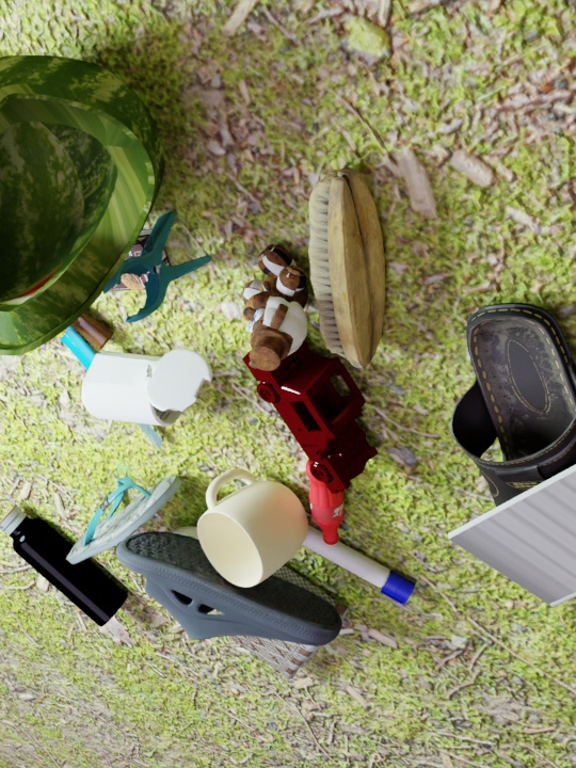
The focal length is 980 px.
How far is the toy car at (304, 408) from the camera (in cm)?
94.3
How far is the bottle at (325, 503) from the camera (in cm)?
104.7
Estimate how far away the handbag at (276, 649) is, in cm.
122.6
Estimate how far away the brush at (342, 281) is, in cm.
83.8
